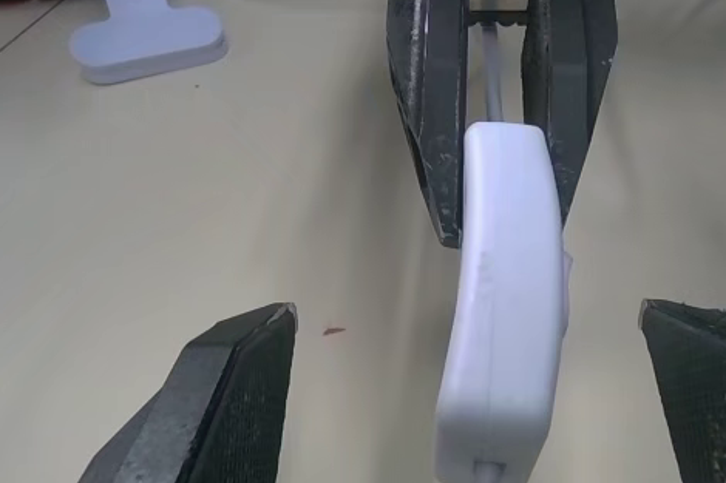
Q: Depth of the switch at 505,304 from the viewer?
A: The camera is 8.4 centimeters from the switch at 505,304.
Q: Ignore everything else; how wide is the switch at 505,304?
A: Best guess: 1.5 centimeters.
